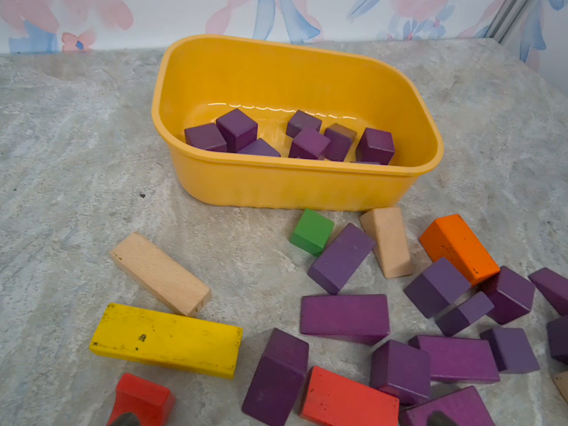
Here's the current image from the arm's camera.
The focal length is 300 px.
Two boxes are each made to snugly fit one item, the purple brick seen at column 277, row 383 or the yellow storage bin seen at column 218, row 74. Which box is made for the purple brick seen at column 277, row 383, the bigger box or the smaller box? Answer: The smaller box.
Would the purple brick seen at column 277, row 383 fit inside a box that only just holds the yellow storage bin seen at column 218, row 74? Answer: Yes.
